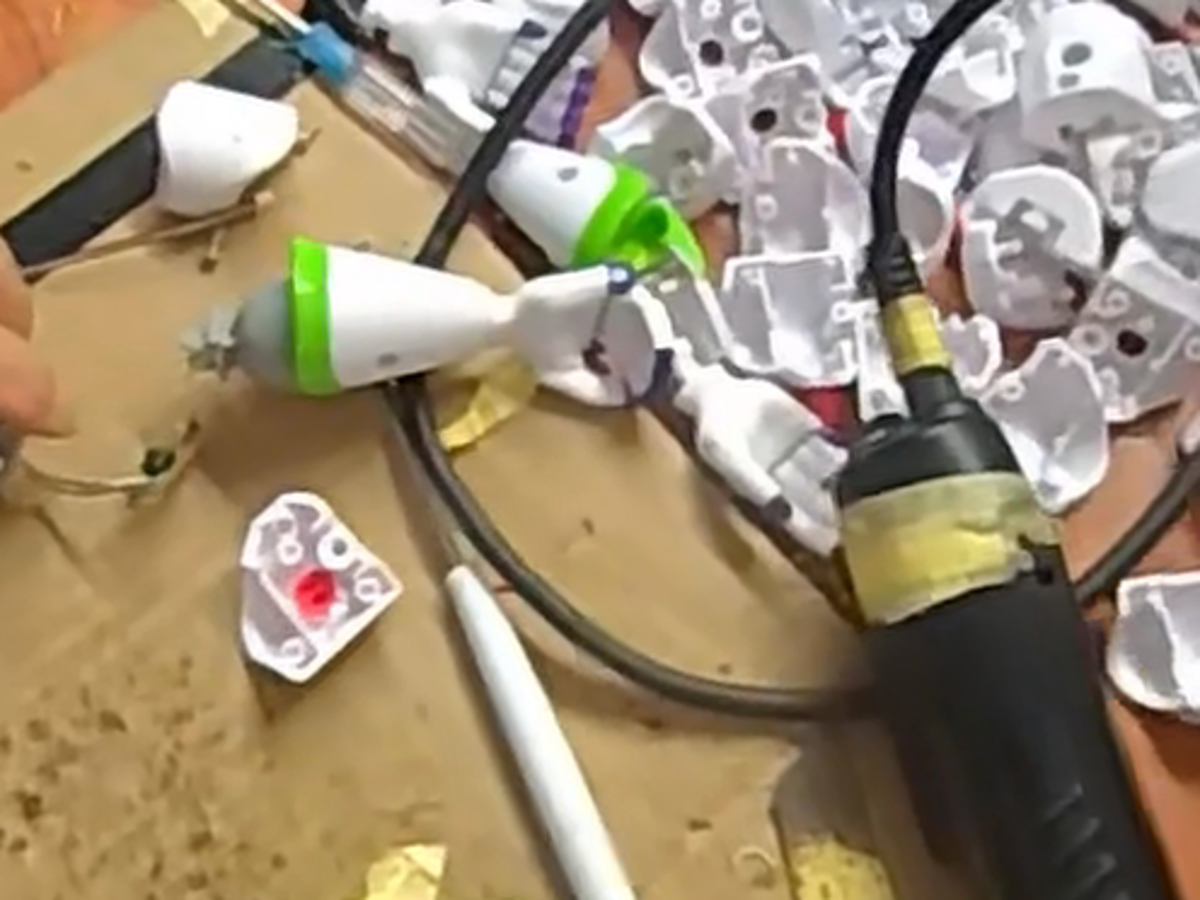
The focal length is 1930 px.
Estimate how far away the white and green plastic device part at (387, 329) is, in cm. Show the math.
Edge pixels: (214, 320), (589, 351)
Actual size ~ 8.3 cm
Size in pixels = sqrt((589 - 214)**2 + (351 - 320)**2) = 376 px
Distance = focal length * actual size / size in pixels = 1930 * 8.3 / 376 = 42.6 cm
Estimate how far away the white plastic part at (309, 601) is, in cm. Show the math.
Edge pixels: (249, 664), (369, 547)
Actual size ~ 3.6 cm
Size in pixels = sqrt((369 - 249)**2 + (664 - 547)**2) = 168 px
Distance = focal length * actual size / size in pixels = 1930 * 3.6 / 168 = 41.4 cm
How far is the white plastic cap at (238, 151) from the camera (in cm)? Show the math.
Edge pixels: (154, 133), (303, 133)
Actual size ~ 3.5 cm
Size in pixels = 303 - 154 = 149 px
Distance = focal length * actual size / size in pixels = 1930 * 3.5 / 149 = 45.3 cm
